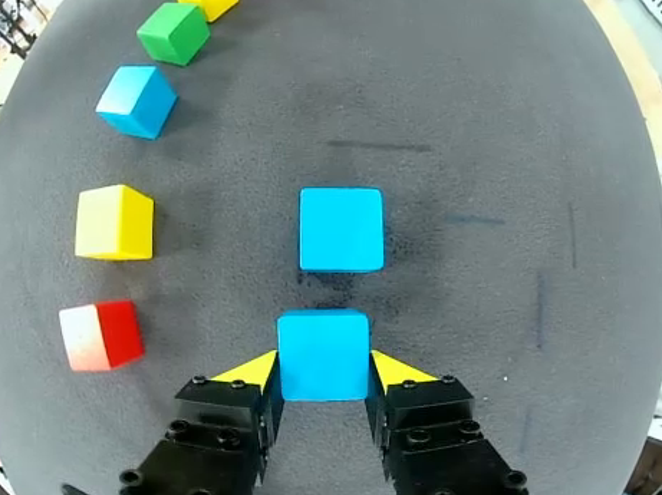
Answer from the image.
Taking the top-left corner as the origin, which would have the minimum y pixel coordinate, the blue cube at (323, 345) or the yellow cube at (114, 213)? the yellow cube
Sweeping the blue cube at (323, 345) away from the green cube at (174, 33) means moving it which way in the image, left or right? right
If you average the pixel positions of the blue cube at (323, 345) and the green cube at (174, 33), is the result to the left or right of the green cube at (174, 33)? right
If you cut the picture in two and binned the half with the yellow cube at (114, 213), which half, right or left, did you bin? left
